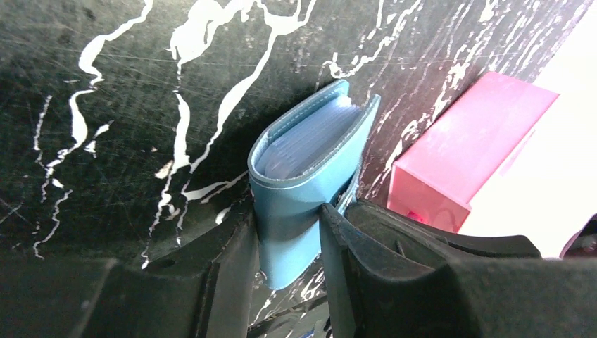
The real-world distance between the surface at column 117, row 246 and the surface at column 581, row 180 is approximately eighty-two centimetres.
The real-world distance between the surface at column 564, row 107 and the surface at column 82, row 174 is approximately eighty-five centimetres.
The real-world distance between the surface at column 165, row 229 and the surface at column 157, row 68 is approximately seven centimetres.
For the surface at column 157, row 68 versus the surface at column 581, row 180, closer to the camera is the surface at column 157, row 68.
